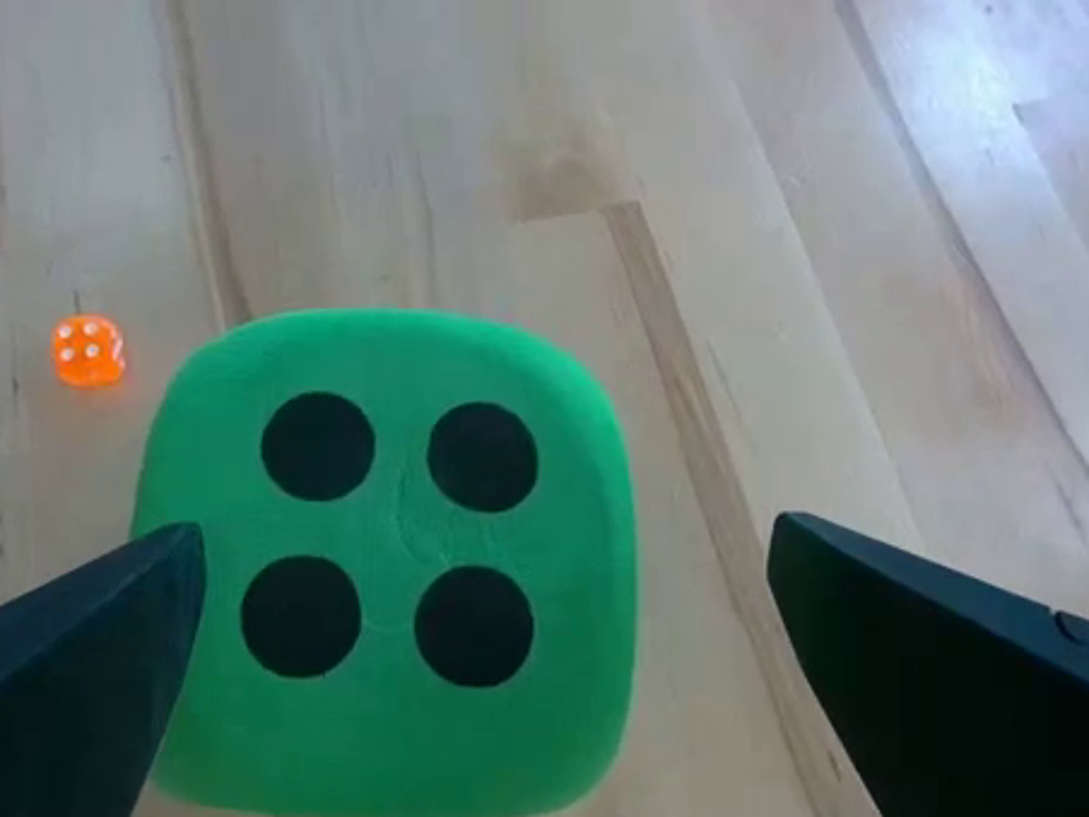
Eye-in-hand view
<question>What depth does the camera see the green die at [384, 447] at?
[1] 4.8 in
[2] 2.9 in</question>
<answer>1</answer>
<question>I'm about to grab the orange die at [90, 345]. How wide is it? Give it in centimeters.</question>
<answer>1.6 cm</answer>
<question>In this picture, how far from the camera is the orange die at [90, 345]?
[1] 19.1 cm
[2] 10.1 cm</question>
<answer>1</answer>
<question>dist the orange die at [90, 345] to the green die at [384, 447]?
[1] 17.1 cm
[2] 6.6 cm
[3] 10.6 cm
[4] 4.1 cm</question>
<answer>3</answer>
